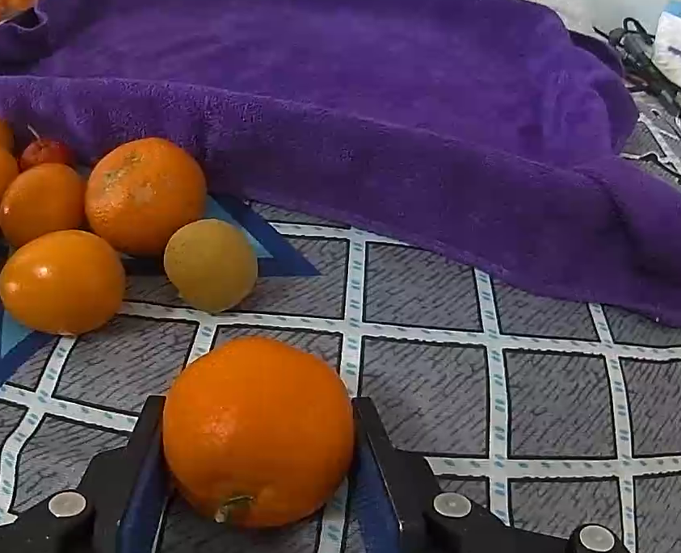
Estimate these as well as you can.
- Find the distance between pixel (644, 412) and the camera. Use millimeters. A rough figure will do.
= 130
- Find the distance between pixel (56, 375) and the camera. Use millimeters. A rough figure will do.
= 123
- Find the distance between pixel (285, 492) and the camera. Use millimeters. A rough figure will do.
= 89
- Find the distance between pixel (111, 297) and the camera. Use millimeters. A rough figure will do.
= 130
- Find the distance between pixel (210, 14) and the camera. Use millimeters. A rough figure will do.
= 291
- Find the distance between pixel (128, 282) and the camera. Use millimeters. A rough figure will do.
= 150
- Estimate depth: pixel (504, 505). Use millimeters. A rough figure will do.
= 112
